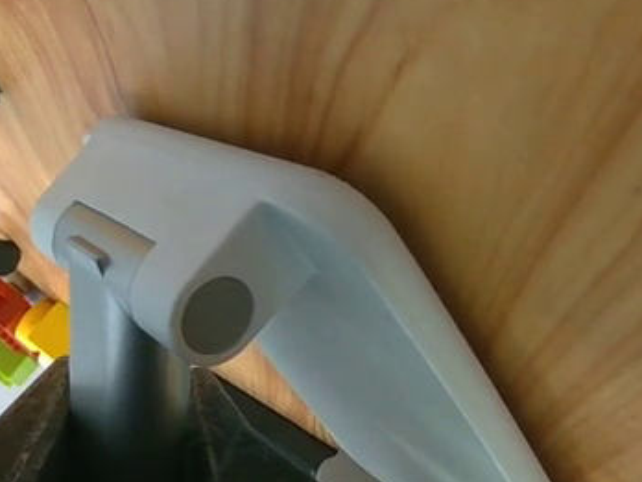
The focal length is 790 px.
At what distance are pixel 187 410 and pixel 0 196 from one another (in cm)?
18.2

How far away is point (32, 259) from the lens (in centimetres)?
32.9

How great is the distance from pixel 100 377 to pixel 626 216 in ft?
0.202

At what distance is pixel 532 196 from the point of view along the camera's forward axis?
0.081 m

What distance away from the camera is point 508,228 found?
0.287ft

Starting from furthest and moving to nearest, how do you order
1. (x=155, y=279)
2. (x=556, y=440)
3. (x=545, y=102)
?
(x=556, y=440) → (x=155, y=279) → (x=545, y=102)

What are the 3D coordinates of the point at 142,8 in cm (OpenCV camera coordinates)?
(-2.2, -2.9, 9.7)

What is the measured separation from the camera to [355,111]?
8.7cm

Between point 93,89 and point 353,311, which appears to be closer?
point 353,311

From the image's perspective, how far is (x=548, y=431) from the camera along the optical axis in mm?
123

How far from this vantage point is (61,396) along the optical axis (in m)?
0.110

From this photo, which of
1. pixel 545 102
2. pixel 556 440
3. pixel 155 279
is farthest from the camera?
pixel 556 440

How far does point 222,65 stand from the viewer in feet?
0.317

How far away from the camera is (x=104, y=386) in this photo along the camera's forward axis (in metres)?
0.098

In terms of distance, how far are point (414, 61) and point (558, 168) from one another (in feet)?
0.052

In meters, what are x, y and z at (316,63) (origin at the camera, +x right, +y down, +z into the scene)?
(-0.001, -0.018, 0.084)

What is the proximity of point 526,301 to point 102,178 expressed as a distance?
0.182ft

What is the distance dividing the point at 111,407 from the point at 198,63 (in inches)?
1.77

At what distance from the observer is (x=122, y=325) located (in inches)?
3.75

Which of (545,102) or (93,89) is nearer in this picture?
(545,102)

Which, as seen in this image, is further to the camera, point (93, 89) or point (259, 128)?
point (93, 89)

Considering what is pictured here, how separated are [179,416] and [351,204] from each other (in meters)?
0.037

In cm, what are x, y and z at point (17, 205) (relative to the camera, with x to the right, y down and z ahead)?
(-10.0, -1.2, 25.0)
